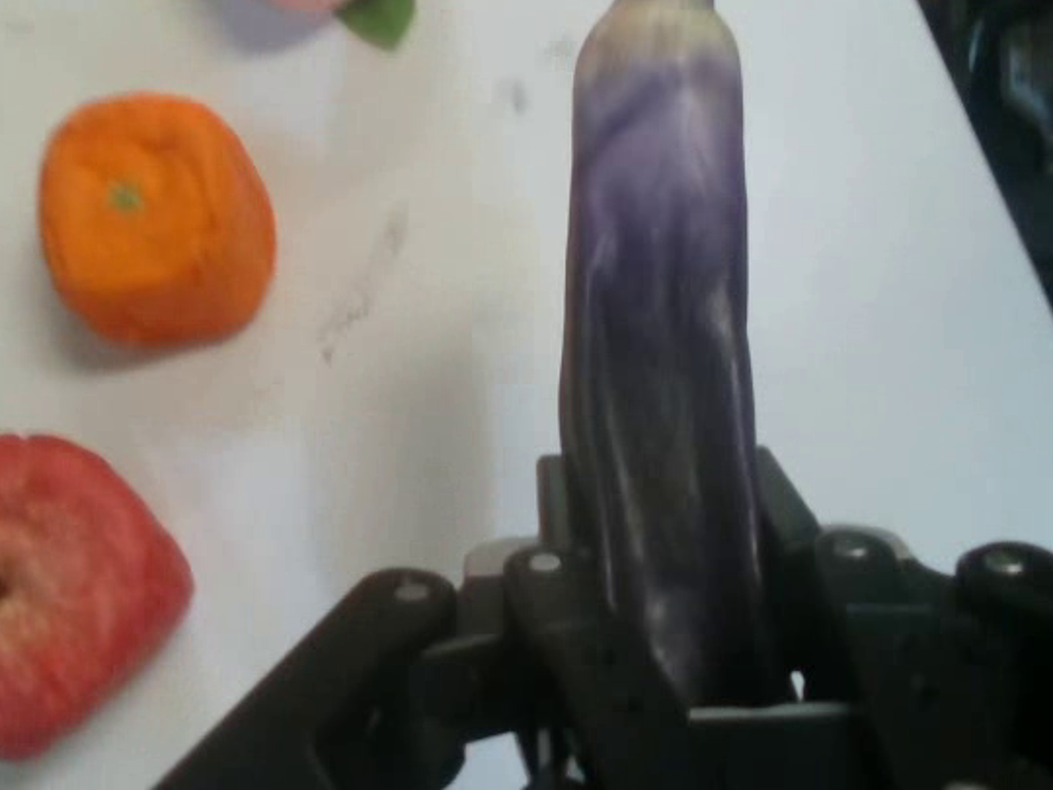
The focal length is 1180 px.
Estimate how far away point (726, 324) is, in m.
0.165
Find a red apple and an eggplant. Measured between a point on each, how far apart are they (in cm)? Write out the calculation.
Red apple: at (18, 584), depth ~ 25.5 cm
Eggplant: at (656, 398), depth ~ 16.2 cm
Difference across the image ~ 12.9 cm
Depth difference = 25.5 - 16.2 = 9.3 cm
Straight-line distance = sqrt(difference across the image**2 + depth difference**2) = sqrt(12.9**2 + 9.3**2) = 15.9 cm
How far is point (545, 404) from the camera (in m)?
0.328
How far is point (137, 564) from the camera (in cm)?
26.0
